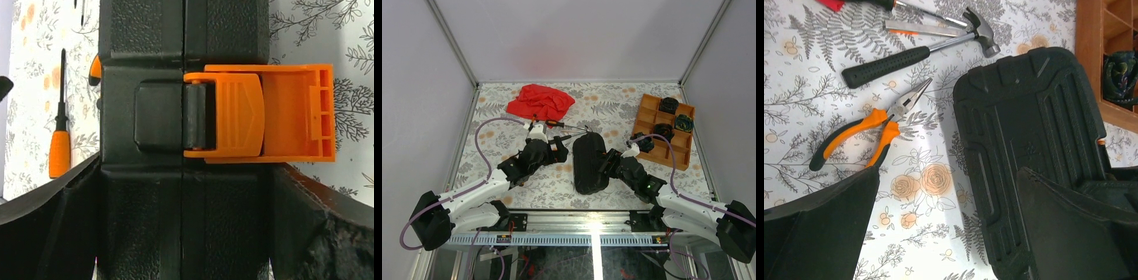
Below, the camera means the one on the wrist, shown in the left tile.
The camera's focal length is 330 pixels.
How far is the flipped-out orange latch at (266, 113) from where the fingertips are, in centimetres?
4.6
